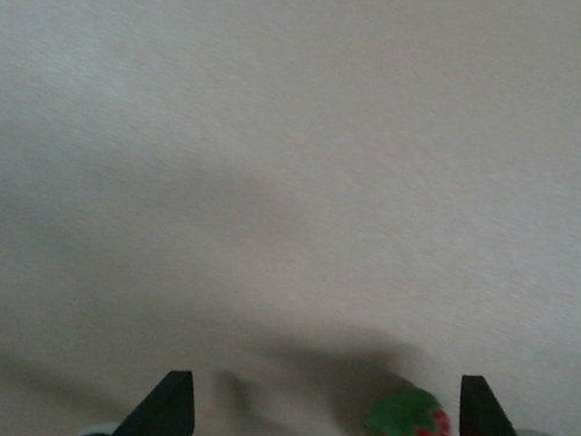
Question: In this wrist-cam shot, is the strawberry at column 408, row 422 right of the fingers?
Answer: Yes.

